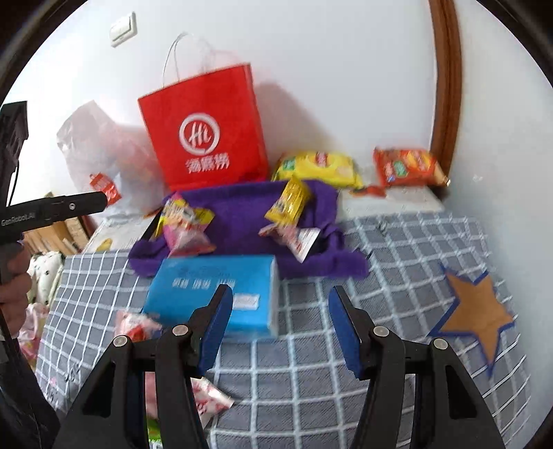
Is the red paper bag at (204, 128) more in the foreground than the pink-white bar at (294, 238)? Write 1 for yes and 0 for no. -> 0
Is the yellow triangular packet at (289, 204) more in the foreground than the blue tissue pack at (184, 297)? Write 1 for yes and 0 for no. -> 0
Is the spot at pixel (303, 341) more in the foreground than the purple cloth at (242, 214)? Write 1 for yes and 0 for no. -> 1
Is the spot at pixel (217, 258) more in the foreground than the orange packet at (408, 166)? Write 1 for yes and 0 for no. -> 1
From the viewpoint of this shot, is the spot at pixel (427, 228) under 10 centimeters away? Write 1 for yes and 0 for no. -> 0
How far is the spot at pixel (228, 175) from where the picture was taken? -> Approximately 41.3 centimeters.
